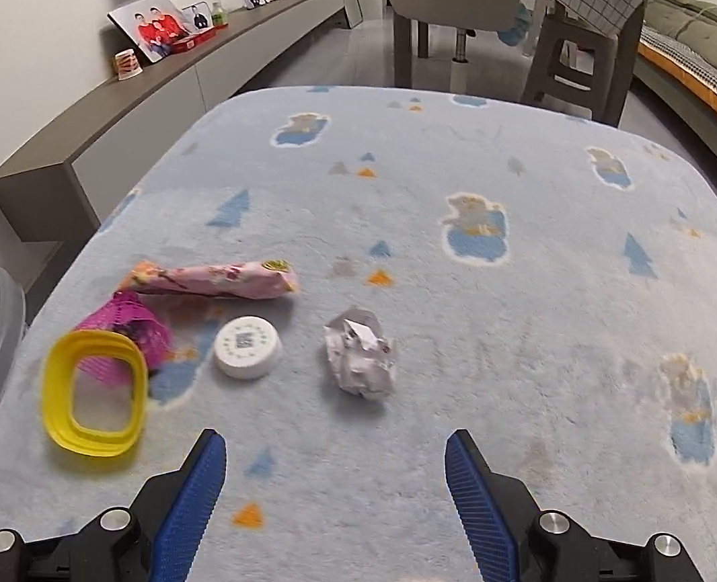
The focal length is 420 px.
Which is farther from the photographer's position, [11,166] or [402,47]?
[402,47]

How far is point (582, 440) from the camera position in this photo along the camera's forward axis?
7.81 inches

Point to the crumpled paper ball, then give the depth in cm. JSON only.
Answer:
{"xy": [360, 351], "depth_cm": 21.4}

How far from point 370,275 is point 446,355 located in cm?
7.9

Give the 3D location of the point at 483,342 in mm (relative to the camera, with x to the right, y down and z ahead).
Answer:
(77, 30, 245)

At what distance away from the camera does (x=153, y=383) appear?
23.0cm

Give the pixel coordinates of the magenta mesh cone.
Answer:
[130,322]

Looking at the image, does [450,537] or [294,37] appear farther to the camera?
[294,37]

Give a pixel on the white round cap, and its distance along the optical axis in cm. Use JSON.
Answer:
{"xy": [247, 346], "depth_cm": 23.4}

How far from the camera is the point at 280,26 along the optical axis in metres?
1.494

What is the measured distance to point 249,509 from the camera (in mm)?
180

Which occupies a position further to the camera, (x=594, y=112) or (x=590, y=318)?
(x=594, y=112)

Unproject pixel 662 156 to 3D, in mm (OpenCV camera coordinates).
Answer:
(419, -200, 437)

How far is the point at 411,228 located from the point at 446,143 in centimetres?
15.2

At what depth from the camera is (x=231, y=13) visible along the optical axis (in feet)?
4.978

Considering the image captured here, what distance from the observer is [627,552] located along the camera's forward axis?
0.206 feet

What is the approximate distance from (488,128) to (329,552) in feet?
1.477

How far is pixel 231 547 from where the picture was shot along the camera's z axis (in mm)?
166

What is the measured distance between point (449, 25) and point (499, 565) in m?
1.136

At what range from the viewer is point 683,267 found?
29.3 cm
